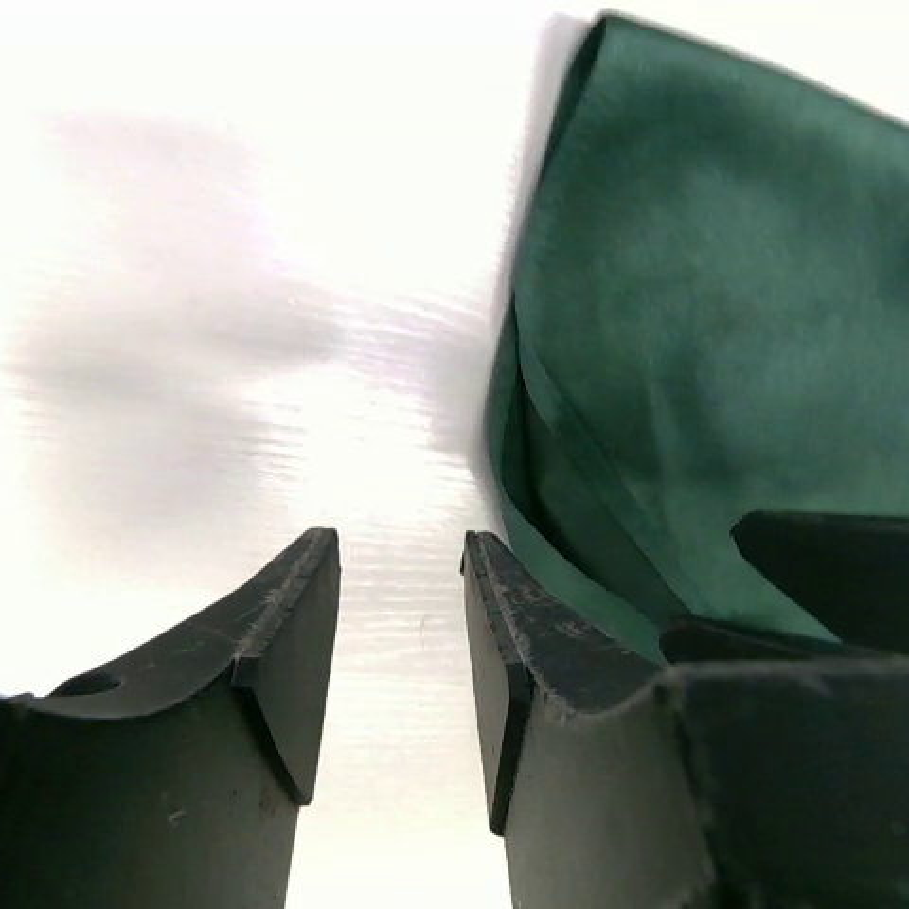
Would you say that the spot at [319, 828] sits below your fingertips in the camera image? yes
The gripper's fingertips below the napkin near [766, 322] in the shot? yes
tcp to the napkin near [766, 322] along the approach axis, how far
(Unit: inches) approximately 4.0 in
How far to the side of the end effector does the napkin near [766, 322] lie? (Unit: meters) right: 0.114 m
